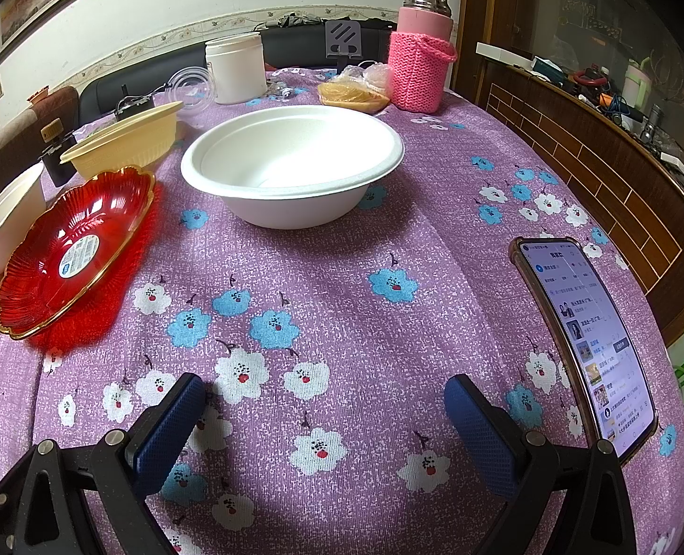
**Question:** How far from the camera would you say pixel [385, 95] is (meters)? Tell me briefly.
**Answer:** The camera is 0.310 metres from pixel [385, 95].

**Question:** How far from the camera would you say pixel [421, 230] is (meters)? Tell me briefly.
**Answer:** The camera is 0.167 metres from pixel [421, 230].

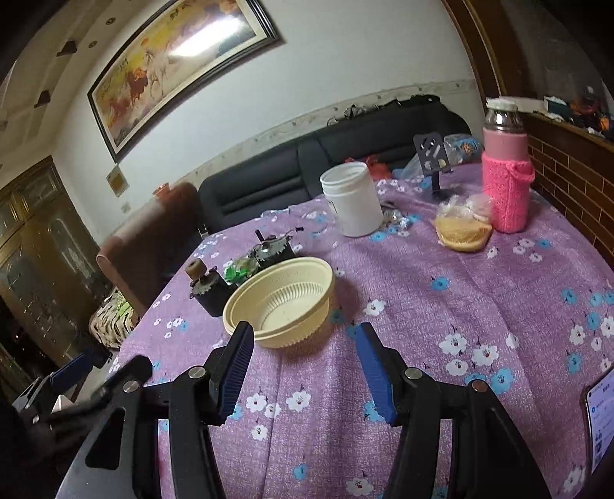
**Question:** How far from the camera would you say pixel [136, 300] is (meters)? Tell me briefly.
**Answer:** The camera is 1.168 metres from pixel [136, 300].

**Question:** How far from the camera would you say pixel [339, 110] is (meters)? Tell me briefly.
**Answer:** The camera is 1.271 metres from pixel [339, 110].

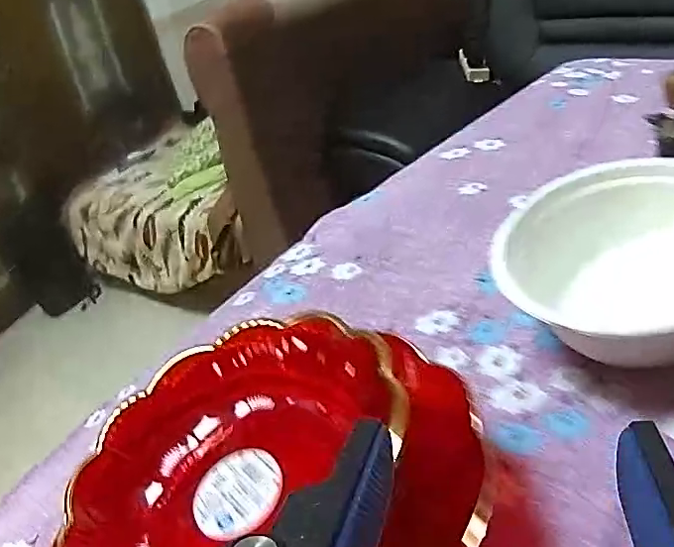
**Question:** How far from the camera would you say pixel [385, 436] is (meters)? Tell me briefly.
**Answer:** The camera is 0.114 metres from pixel [385, 436].

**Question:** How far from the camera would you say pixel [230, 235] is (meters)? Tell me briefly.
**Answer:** The camera is 1.671 metres from pixel [230, 235].

